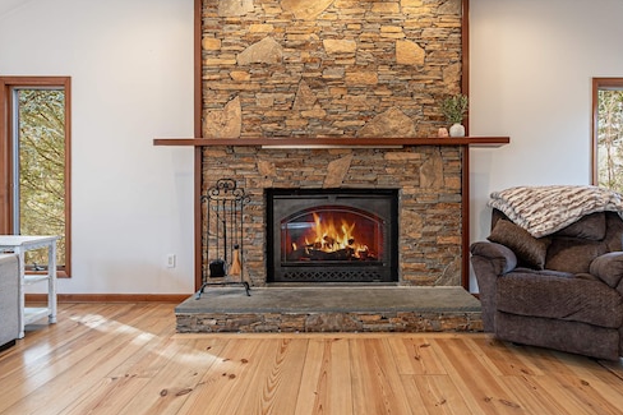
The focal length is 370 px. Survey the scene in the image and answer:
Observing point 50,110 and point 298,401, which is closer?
point 298,401

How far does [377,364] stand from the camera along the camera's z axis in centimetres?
219

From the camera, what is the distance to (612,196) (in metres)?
2.41

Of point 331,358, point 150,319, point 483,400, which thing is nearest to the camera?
point 483,400

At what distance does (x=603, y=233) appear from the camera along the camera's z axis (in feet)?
7.85

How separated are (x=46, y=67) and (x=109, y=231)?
159cm

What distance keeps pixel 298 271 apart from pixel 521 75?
267cm

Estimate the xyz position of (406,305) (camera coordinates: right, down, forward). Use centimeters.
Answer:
(70, 71, 267)

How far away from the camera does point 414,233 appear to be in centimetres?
314

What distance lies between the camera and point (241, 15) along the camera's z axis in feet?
10.4

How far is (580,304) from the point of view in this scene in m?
2.04

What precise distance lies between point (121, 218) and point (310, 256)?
1724mm

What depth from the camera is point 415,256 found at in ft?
10.3

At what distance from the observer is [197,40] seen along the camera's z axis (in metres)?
3.21

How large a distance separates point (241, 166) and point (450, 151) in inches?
71.4

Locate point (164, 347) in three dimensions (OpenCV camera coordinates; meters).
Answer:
(-0.95, 0.91, 2.54)

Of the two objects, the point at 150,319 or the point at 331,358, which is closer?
the point at 331,358

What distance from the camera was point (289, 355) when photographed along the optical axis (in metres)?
2.36

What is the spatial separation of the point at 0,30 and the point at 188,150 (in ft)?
6.51

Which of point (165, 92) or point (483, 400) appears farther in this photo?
point (165, 92)

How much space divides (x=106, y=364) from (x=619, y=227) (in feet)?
11.2

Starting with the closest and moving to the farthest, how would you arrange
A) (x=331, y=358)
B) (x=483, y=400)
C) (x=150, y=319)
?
(x=483, y=400), (x=331, y=358), (x=150, y=319)

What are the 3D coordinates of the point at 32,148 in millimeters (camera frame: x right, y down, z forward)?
(-2547, -553, 3597)
